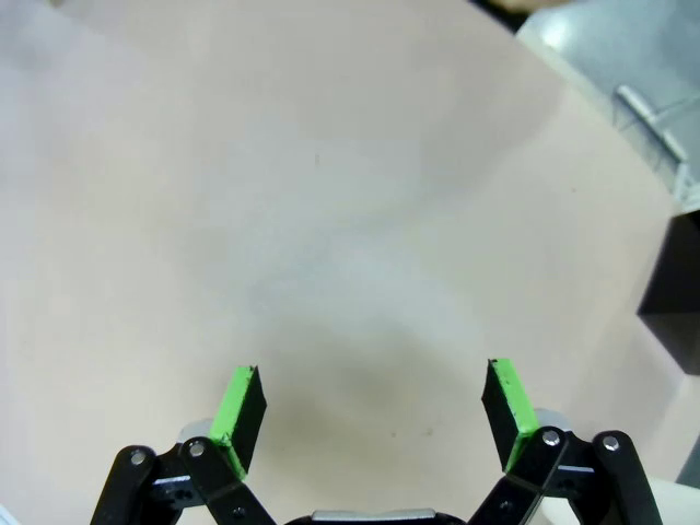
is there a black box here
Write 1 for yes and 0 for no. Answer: 1
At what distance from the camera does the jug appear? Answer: This photo doesn't show any jug.
